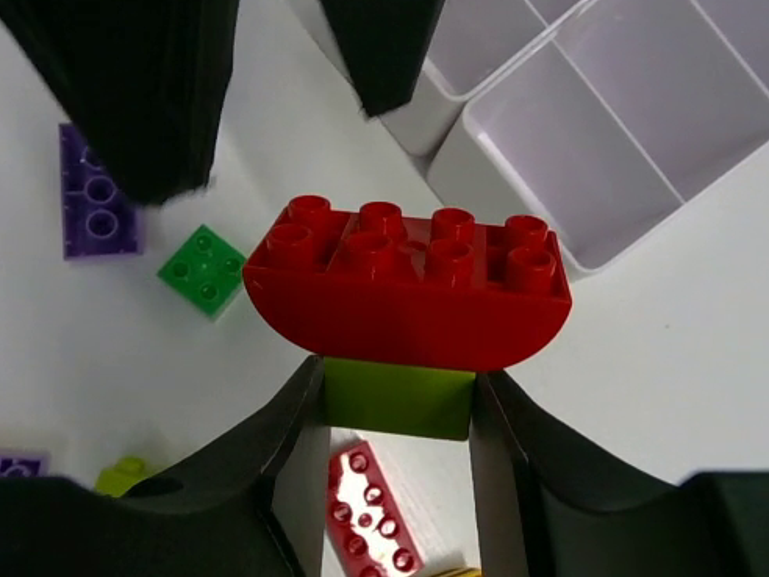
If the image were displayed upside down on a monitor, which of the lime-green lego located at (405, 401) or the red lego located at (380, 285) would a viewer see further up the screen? the lime-green lego
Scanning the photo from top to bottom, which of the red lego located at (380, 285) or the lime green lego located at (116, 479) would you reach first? the red lego
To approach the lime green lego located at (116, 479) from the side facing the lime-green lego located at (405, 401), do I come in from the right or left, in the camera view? right
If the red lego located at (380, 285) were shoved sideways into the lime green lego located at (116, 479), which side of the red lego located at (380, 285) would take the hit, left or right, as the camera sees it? left
